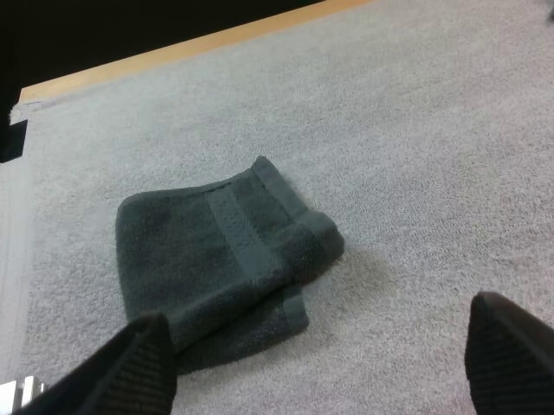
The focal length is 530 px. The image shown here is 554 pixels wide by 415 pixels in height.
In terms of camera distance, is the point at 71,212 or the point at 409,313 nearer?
the point at 409,313

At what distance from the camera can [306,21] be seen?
0.625 m

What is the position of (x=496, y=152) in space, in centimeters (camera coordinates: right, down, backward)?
(17.0, -5.3, -43.4)

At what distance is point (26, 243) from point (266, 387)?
0.261 meters

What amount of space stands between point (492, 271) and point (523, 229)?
0.045 meters

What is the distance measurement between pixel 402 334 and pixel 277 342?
3.19 inches

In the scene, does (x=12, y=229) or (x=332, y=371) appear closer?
(x=332, y=371)

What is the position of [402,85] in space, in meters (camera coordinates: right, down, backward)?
(0.110, -0.129, -0.517)

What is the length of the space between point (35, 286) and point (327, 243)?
237 millimetres

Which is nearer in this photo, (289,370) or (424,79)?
(289,370)

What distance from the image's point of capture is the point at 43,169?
0.526m

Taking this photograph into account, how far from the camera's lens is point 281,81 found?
556 mm

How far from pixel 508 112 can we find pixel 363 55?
0.168 meters

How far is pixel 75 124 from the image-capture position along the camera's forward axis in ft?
1.853

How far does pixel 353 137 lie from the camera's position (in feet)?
1.572

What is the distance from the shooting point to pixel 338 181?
445 millimetres

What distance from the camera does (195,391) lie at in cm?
33.9

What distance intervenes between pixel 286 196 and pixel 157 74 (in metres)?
0.279

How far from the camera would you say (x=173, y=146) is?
51.5 centimetres

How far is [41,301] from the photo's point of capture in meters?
0.411

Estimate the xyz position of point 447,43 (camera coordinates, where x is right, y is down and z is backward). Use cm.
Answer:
(16.4, -18.0, -55.0)
